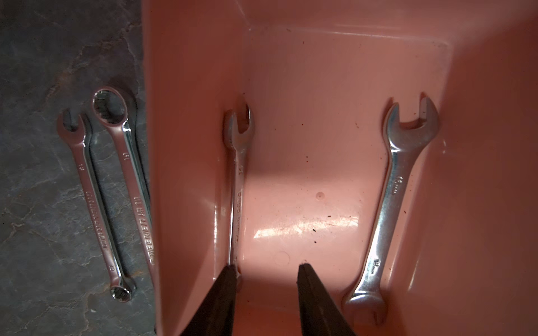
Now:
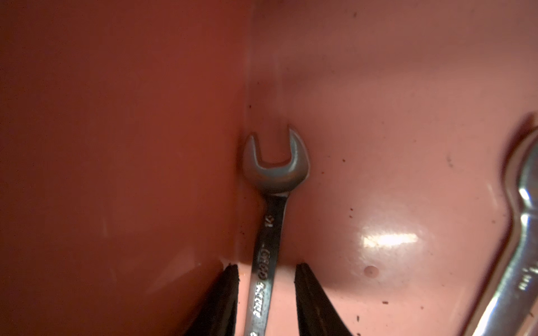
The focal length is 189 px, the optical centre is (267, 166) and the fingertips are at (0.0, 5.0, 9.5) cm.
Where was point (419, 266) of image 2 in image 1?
[346, 189]
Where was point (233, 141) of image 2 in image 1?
[222, 115]
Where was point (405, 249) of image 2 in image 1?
[338, 180]
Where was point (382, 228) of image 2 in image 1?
[325, 168]
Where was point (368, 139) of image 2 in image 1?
[313, 112]
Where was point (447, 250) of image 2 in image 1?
[360, 178]
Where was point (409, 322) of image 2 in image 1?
[343, 228]
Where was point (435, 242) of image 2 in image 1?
[354, 175]
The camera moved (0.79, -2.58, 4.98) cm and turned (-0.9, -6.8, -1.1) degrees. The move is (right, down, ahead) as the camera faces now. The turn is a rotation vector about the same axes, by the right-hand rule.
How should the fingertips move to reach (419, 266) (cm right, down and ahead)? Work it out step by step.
Same point in image 1: (346, 189)
Lens distortion: small
With the camera's turn undone = (346, 189) rotated by (0.9, 6.8, 1.1) degrees = (373, 189)
Parallax in y = 189 - 266 = -77 px
Pixels from centre = 189 - 166 = 23 px
Depth = (focal length · move down - pixels from centre · move ahead) / parallax = (189 · (-2.58) - 23 · 4.98) / (-77) = (-487.62 - 114.54) / (-77) = -602.16 / (-77) = 7.8 cm
Right of the camera ≈ 6.3 cm
Down from the camera ≈ 3.9 cm
From the fingertips = (right, down, depth) - fingertips = (6.3, 3.9, 7.8) - (0.0, 5.0, 9.5) = (6.3, -1.1, -1.7) cm
Between the fingers? no
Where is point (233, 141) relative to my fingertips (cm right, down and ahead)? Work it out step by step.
Same point in image 1: (222, 115)
Lens distortion: small, but non-square pixels can throw off triangulation
Depth ≈ 7.9 cm
Right of the camera = (x - centre x) · depth / focal length = (233 - 267) · 7.9 / 189 = -1.4 cm
Down from the camera = (y - centre y) · depth / focal length = (141 - 166) · 7.9 / 189 = -1.0 cm
From the fingertips = (right, down, depth) - fingertips = (-1.4, -1.0, 7.9) - (0.0, 5.0, 9.5) = (-1.4, -6.0, -1.6) cm
Between the fingers? no
